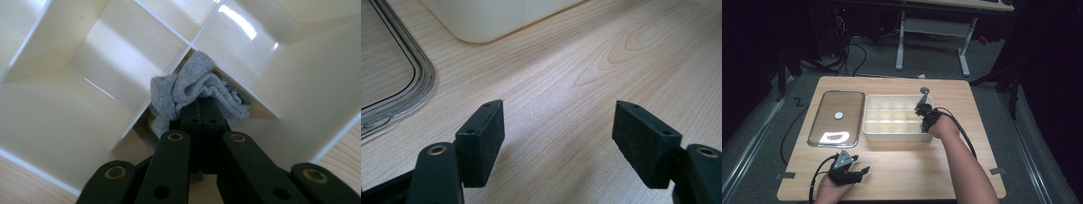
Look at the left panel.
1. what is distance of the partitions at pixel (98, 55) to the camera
0.125 m.
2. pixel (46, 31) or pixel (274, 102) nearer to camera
Pixel (46, 31).
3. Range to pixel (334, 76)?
0.080 m.
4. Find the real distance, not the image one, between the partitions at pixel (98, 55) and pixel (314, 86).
0.127 m.
